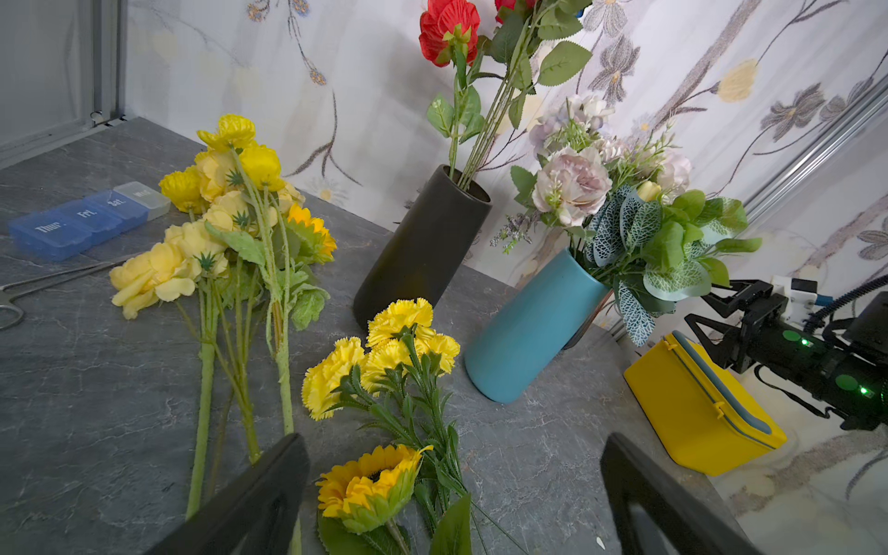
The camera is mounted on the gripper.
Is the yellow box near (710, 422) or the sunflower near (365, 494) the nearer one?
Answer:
Should be the sunflower.
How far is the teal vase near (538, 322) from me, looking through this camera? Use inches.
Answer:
Its depth is about 15 inches.
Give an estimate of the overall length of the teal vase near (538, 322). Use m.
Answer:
It measures roughly 0.20 meters.
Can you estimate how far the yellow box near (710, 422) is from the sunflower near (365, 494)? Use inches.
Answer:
Close to 25 inches.
